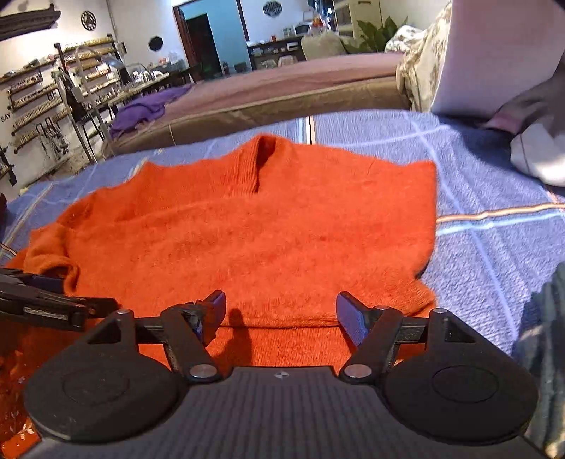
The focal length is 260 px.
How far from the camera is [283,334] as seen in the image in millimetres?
157

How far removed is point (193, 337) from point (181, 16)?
5329 millimetres

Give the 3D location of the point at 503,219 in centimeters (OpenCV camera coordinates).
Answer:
(20.1, -1.1, 17.9)

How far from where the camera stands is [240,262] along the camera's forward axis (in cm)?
19.6

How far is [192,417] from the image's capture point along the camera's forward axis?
1.58 inches

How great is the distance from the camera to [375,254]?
176 millimetres

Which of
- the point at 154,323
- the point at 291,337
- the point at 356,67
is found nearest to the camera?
the point at 154,323

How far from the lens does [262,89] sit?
29.46 inches

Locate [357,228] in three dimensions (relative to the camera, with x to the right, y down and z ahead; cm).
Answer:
(5.5, -0.3, 19.4)

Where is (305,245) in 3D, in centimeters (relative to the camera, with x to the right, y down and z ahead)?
(1.6, 1.0, 19.6)

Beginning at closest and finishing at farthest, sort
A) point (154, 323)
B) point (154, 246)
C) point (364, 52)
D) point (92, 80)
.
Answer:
point (154, 323)
point (154, 246)
point (364, 52)
point (92, 80)

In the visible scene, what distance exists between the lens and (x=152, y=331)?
78 mm

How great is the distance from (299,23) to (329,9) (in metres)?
1.513

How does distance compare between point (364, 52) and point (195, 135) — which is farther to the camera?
point (364, 52)

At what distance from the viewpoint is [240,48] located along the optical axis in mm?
3815

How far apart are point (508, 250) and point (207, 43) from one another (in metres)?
5.164

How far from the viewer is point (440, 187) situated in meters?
0.225

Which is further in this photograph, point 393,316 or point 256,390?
point 393,316

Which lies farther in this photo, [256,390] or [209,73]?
[209,73]

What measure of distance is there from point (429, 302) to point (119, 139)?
999mm

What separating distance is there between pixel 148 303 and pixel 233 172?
0.522ft

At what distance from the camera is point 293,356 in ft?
0.470

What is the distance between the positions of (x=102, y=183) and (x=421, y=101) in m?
0.856
